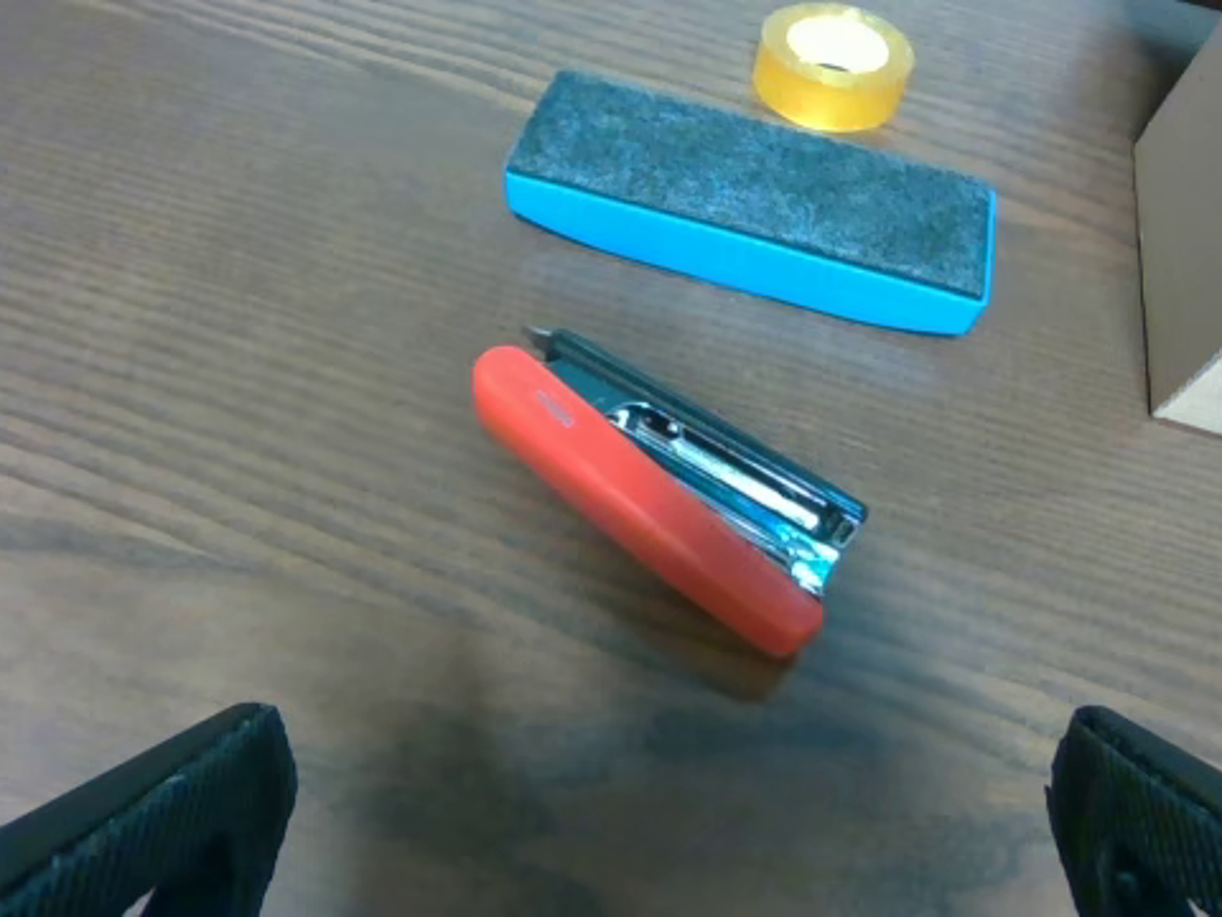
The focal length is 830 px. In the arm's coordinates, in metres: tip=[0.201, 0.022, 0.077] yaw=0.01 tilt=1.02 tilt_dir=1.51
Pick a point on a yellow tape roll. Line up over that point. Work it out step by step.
Yellow tape roll: pixel (838, 54)
Spot straight below the gripper: (608, 852)
Error right in the picture ≈ 0.071 m
Error up in the picture ≈ 0.265 m
Picture right, in the arm's axes = (cos(yaw), sin(yaw)) = (cos(0.01), sin(0.01)) = (1.000, 0.010)
Picture up, in the arm's axes = (-sin(yaw), cos(yaw)) = (-0.010, 1.000)
Move = error right × picture right + error up × picture up = 0.071 × (1.000, 0.010) + 0.265 × (-0.010, 1.000) = (0.068, 0.266) m
Goal = tip + move = (0.201, 0.022) + (0.068, 0.266) = (0.269, 0.288) m
Distance to move = √(0.068² + 0.266²) = 0.275 m
Lined up before moving (within 0.02 m)? 0.275 ≥ 0.02, so no
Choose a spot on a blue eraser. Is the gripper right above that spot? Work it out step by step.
Blue eraser: pixel (793, 215)
Spot straight below the gripper: (608, 852)
Error right in the picture ≈ 0.044 m
Error up in the picture ≈ 0.167 m
Picture right, in the arm's axes = (cos(yaw), sin(yaw)) = (cos(0.01), sin(0.01)) = (1.000, 0.010)
Picture up, in the arm's axes = (-sin(yaw), cos(yaw)) = (-0.010, 1.000)
Move = error right × picture right + error up × picture up = 0.044 × (1.000, 0.010) + 0.167 × (-0.010, 1.000) = (0.042, 0.167) m
Goal = tip + move = (0.201, 0.022) + (0.042, 0.167) = (0.243, 0.189) m
Distance to move = √(0.042² + 0.167²) = 0.172 m
Lined up (within 0.02 m)? 0.172 ≥ 0.02, so no
